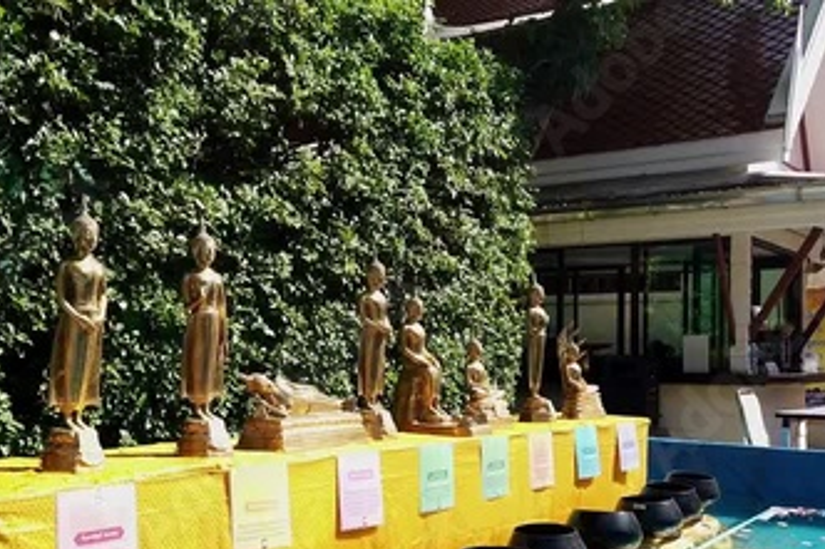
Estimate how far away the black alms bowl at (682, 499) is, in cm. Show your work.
Endpoints: (651, 481), (696, 522)
True size ≈ 28.6 cm
Size in pixels = √((696 - 651)² + (522 - 481)²) = 61 px
Focal length ≈ 930 px
Depth = focal length × true size / size in pixels = 930 × 28.6 / 61 = 436.0 cm
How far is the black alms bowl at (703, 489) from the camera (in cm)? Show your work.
Endpoints: (673, 470), (714, 504)
True size ≈ 26.4 cm
Size in pixels = √((714 - 673)² + (504 - 470)²) = 53 px
Depth = focal length × true size / size in pixels = 930 × 26.4 / 53 = 463.2 cm
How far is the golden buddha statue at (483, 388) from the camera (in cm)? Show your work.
Endpoints: (471, 336), (490, 423)
True size ≈ 37.9 cm
Size in pixels = √((490 - 471)² + (423 - 336)²) = 89 px
Depth = focal length × true size / size in pixels = 930 × 37.9 / 89 = 396.0 cm
